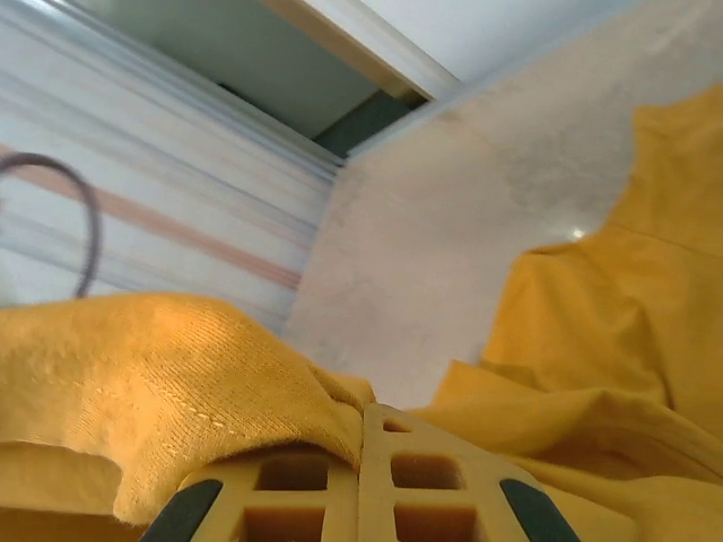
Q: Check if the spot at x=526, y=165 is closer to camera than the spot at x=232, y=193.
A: yes
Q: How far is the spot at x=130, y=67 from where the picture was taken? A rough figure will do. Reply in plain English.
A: It's 74 cm away.
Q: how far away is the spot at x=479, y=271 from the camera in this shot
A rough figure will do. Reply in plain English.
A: It's roughly 42 cm from the lens.
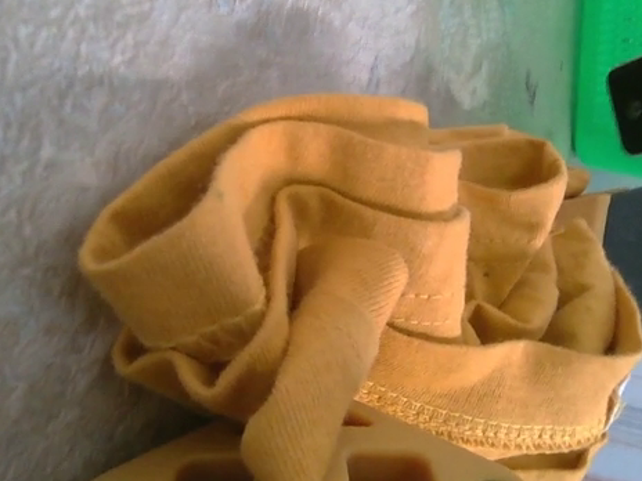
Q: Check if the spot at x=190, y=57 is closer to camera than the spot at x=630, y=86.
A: yes
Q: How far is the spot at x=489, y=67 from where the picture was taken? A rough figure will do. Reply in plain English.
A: It's 22 cm away.
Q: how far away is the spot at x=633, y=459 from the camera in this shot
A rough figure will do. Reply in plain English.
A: It's roughly 68 cm from the lens.
